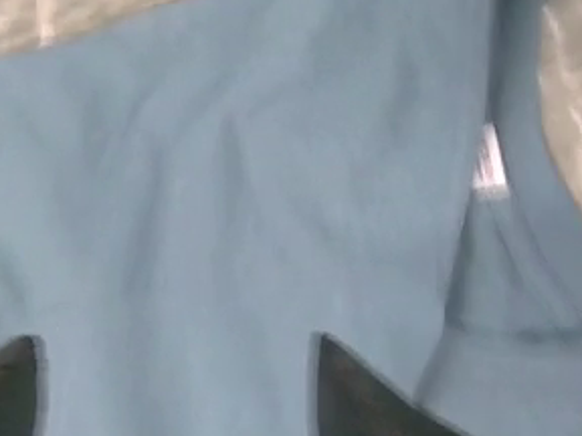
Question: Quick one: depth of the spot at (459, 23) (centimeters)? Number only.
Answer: 32.9

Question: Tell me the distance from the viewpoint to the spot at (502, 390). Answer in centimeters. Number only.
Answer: 32.6

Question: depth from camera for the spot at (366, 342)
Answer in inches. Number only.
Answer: 13.0

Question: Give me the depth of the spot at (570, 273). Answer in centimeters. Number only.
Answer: 32.3

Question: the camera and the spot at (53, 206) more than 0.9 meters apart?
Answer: No.

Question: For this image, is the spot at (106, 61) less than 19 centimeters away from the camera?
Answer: No.

